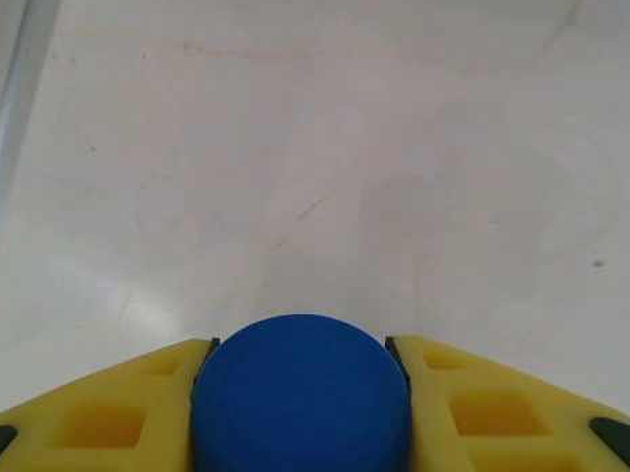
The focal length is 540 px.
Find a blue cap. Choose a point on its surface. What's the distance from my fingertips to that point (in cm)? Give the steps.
Where the fingertips would meet: at (302, 365), depth ≈ 9.4 cm
Blue cap: at (302, 401), depth ≈ 6.7 cm
Ahead = object depth - fingertip depth = 6.7 - 9.4 = -2.7 cm
Right of the fingertips ≈ 0.0 cm
Down from the fingertips ≈ -0.5 cm
Straight-line distance = √(ahead² + right² + down²) = √((-2.7)² + 0.0² + (-0.5)²) = 2.7 cm
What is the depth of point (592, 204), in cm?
16.4
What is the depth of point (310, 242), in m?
0.19
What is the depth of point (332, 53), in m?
0.18
